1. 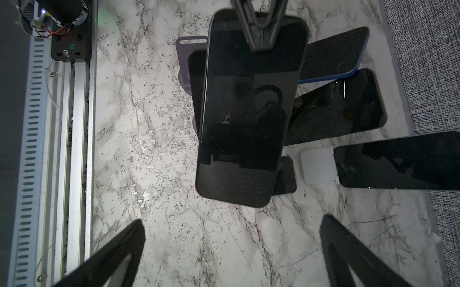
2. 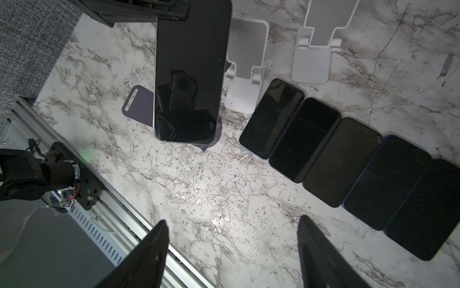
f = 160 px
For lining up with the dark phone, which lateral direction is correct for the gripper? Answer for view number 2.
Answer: right
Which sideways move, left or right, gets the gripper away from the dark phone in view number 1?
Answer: left
